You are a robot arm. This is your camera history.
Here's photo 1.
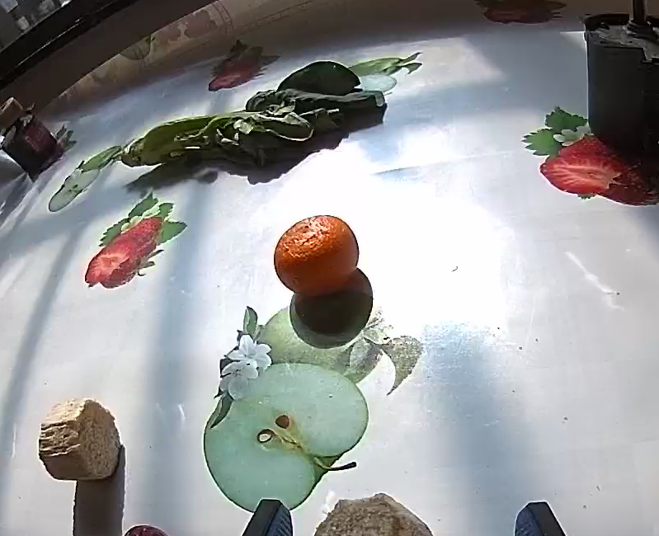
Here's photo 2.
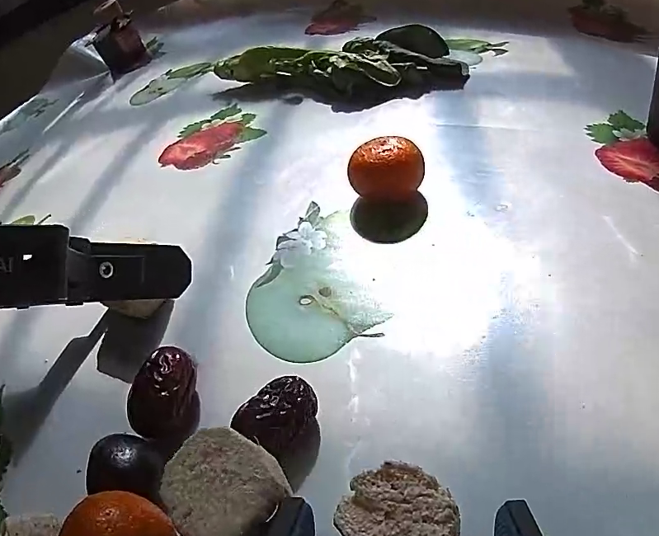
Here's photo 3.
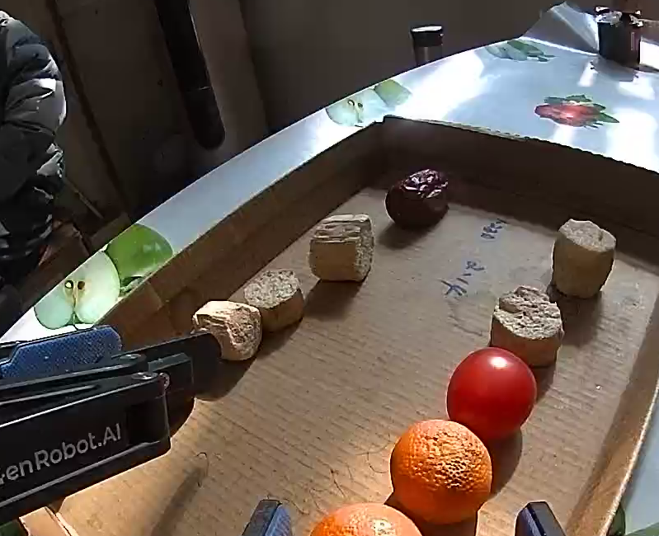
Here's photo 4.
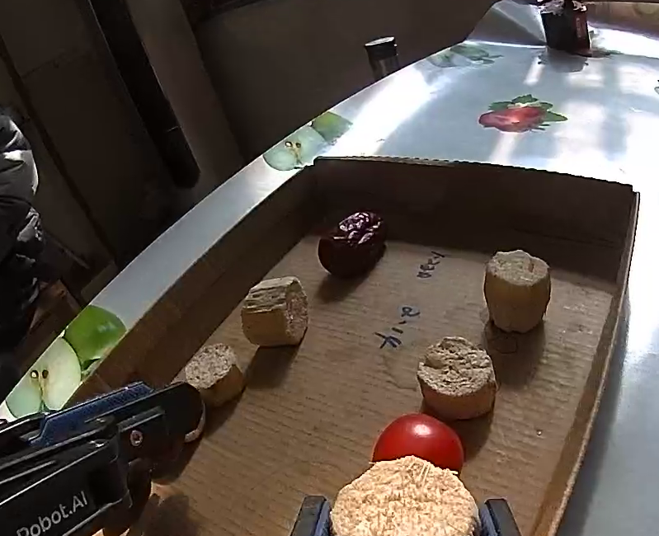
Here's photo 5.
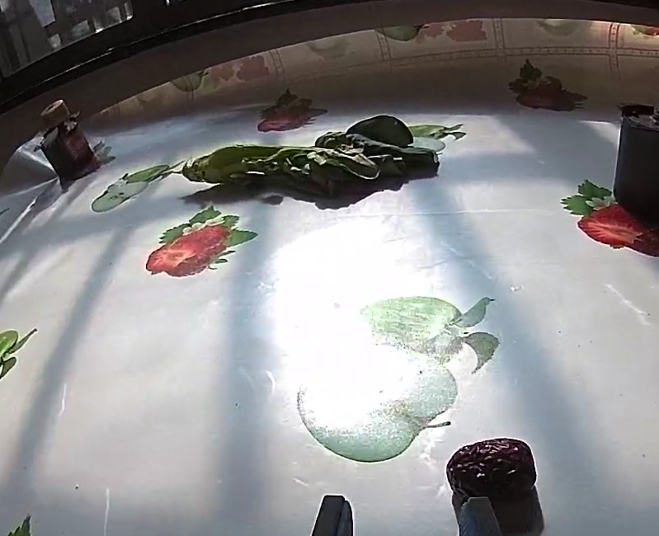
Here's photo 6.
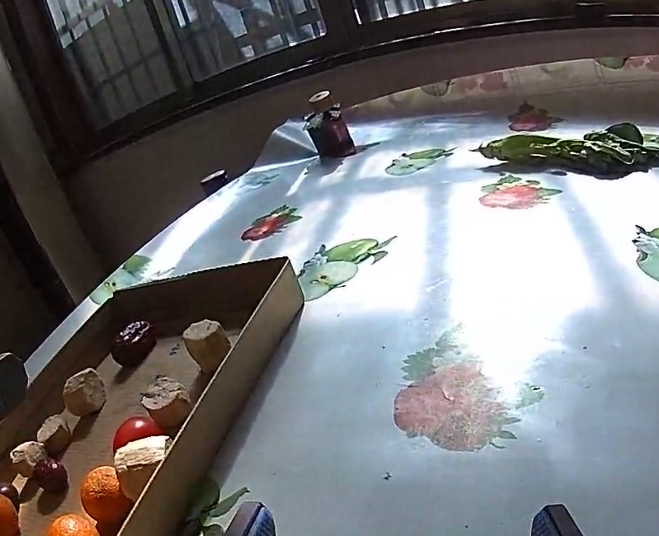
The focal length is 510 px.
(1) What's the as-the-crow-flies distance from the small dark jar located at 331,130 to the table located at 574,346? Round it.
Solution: 57 cm
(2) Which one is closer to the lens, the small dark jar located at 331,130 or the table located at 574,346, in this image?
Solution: the table
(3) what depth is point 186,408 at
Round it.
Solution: 29 cm
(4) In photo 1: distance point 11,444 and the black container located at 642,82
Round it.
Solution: 34 cm
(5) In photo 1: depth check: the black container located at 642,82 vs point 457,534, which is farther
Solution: the black container located at 642,82
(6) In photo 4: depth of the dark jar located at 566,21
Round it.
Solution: 51 cm
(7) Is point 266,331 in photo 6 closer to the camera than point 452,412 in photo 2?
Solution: no
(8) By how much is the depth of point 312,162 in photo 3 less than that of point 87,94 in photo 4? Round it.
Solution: 137 cm
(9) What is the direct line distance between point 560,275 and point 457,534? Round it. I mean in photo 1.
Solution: 10 cm
